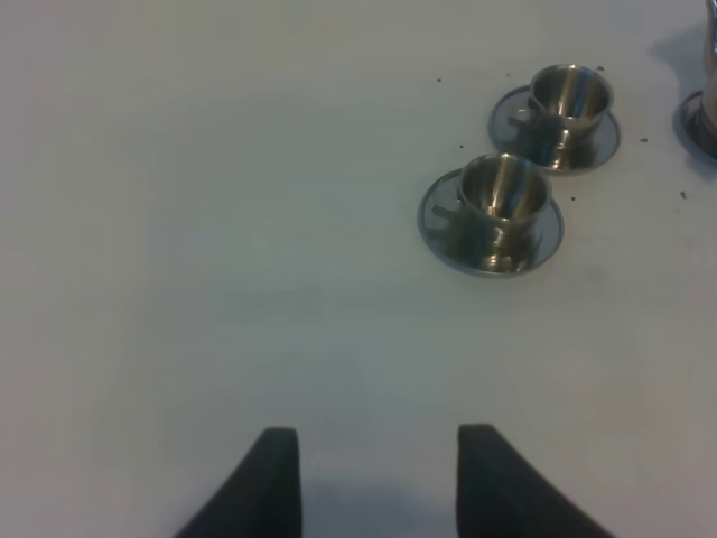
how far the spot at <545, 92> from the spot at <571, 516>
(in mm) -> about 432mm
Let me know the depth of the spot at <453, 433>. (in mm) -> about 372mm
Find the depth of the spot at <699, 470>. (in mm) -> about 365mm
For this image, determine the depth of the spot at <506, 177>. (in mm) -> about 420mm
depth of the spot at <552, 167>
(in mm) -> about 478mm
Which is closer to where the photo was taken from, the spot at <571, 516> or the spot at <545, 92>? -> the spot at <571, 516>
